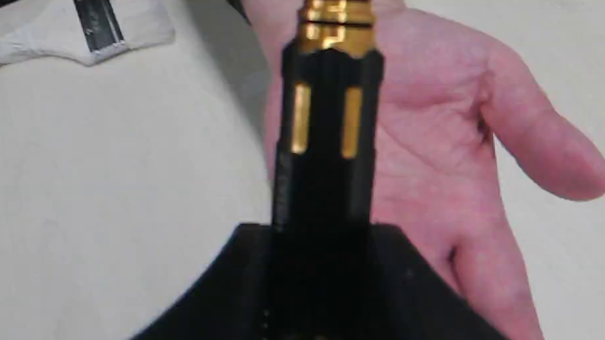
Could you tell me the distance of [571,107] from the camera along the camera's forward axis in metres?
0.40

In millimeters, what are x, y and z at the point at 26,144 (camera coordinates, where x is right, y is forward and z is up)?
(-201, 437, 19)

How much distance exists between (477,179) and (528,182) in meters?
0.19

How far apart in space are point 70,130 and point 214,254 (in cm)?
15.5

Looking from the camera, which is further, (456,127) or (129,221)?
(129,221)

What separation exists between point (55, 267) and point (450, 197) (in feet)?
0.92

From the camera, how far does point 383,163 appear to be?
20.3cm

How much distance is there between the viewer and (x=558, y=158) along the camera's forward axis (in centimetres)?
17.8

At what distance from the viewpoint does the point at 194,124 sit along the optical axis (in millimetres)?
429

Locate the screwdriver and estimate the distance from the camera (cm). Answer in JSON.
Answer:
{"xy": [327, 134], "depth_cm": 10.1}

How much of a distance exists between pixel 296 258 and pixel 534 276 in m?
0.29

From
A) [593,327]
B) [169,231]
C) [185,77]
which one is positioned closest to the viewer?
[593,327]

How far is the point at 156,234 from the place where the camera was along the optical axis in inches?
15.31

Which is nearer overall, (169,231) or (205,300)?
(205,300)

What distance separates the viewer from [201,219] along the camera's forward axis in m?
0.39

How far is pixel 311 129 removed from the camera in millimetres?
101

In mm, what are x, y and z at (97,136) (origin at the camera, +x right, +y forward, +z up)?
(-149, 433, 25)

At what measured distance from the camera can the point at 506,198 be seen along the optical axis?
376mm

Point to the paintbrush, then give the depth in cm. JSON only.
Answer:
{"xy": [46, 37], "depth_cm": 48.7}
